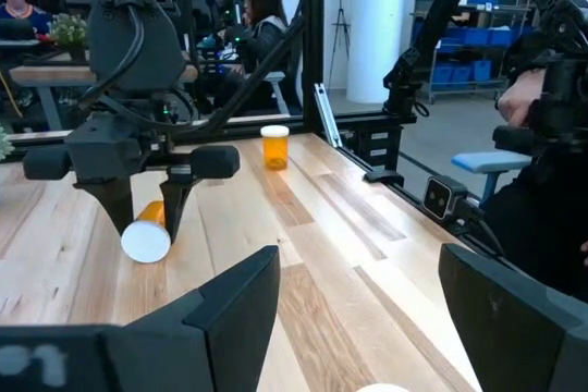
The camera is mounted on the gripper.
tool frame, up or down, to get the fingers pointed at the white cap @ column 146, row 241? Shift down.
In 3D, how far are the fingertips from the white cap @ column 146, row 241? It measures 31.7 centimetres.
